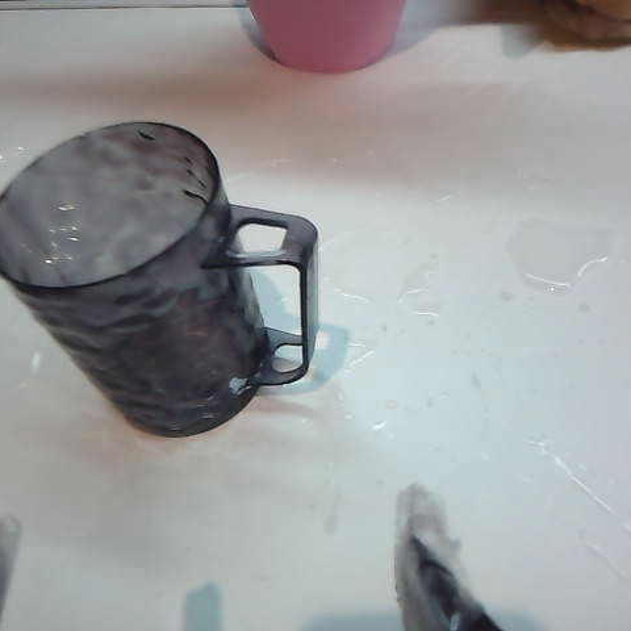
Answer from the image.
**Question:** Where along the depth axis is the cup at (125, 303), counting from the camera?
**Answer:** 6.8 inches, roughly.

**Question:** Any idea how wide the cup at (125, 303) is?
**Answer:** The cup at (125, 303): about 2.9 inches.

**Question:** longest dimension the cup at (125, 303)
**Answer:** close to 4.6 inches

